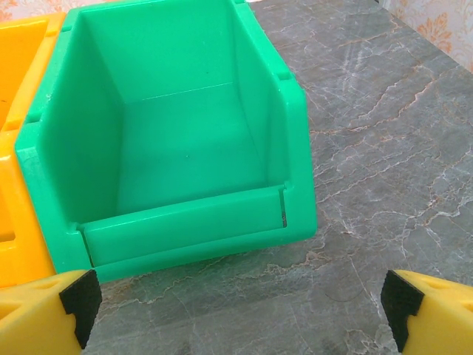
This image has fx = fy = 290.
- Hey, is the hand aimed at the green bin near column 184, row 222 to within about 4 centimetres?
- Yes
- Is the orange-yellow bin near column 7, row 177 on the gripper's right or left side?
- Left
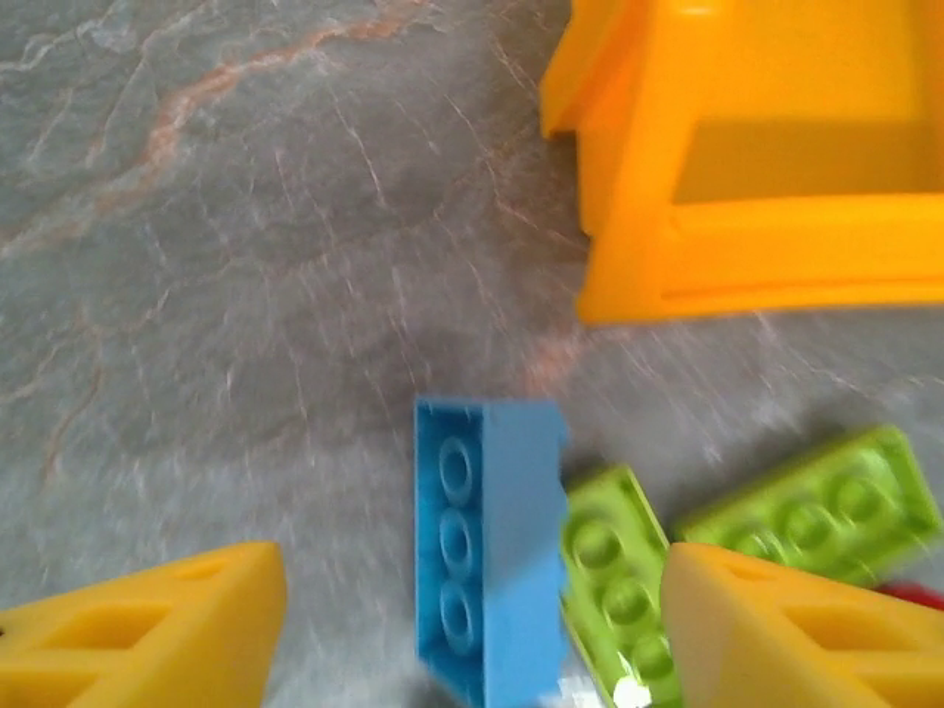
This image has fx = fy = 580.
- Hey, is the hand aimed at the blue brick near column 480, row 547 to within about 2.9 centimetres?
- Yes
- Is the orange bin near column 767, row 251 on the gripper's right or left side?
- Right
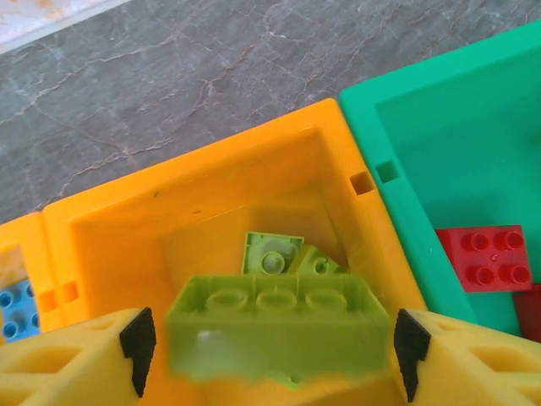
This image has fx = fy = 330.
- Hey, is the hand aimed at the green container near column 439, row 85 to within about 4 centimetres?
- No
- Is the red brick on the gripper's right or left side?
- Right
